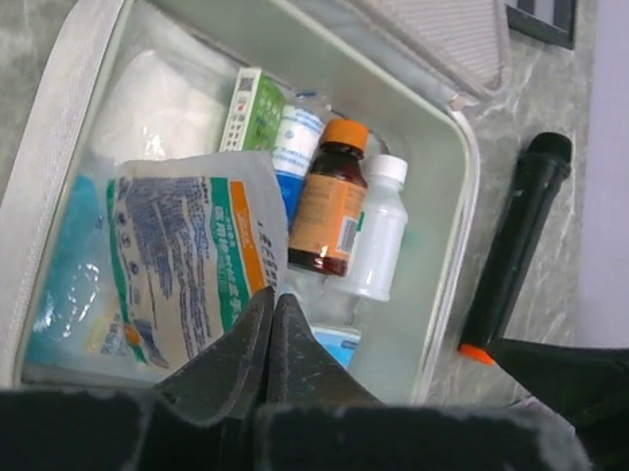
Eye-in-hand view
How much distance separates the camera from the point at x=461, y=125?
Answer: 13.6 in
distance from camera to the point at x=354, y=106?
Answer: 13.6 in
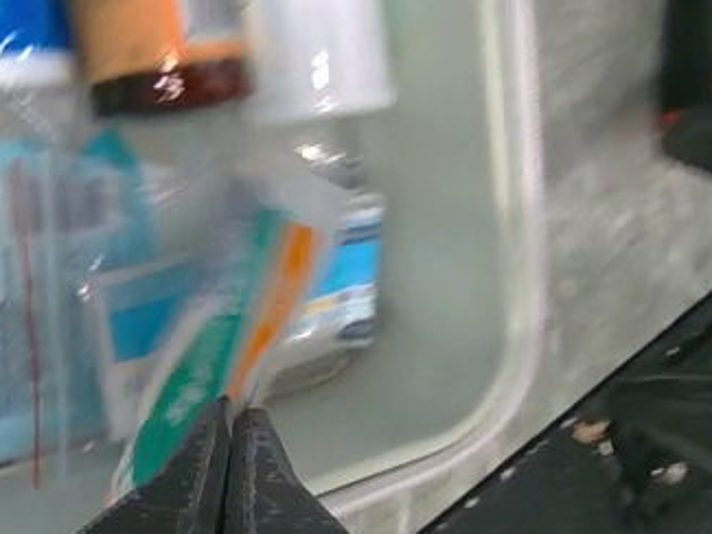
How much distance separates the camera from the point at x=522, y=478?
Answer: 14.2 in
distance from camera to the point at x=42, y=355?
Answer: 8.7 in
